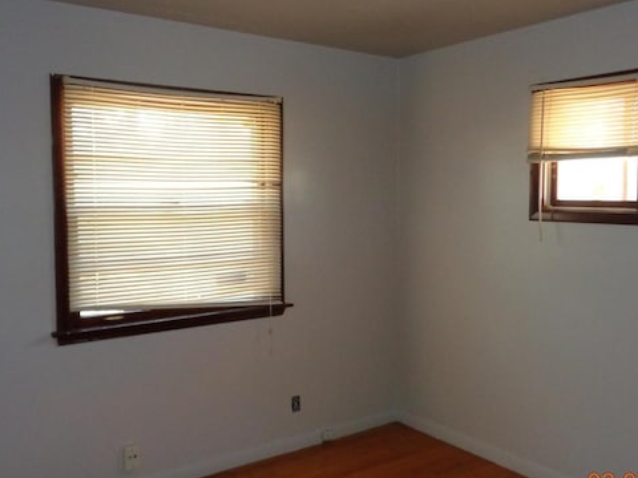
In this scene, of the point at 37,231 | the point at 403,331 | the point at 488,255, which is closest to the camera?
the point at 37,231

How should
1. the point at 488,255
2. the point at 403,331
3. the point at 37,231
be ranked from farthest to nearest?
the point at 403,331 > the point at 488,255 > the point at 37,231

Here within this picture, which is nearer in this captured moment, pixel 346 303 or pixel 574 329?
pixel 574 329

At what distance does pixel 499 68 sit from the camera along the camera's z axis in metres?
3.41

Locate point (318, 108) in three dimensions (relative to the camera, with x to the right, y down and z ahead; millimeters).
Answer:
(-2, -822, 3747)

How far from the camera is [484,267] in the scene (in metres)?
3.56

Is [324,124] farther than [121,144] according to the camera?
Yes

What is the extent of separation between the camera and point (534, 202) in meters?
3.24

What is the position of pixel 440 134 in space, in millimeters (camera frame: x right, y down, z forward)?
(782, -670, 3797)

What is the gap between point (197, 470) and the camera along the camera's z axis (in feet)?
11.1

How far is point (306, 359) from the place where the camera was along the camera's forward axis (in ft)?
12.4

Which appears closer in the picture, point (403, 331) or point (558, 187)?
point (558, 187)

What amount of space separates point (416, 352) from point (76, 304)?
7.22ft

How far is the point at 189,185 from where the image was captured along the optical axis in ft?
10.7

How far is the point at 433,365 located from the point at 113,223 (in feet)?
7.23

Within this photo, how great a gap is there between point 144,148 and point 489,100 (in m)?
1.97

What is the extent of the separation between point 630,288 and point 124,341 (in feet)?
8.38

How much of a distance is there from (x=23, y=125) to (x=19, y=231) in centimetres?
50

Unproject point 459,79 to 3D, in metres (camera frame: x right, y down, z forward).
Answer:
(0.87, -0.99, 3.65)

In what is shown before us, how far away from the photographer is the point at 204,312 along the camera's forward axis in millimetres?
3387

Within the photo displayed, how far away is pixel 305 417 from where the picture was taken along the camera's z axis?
3807 mm

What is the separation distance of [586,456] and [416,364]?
1.29 m

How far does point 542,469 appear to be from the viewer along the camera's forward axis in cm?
327
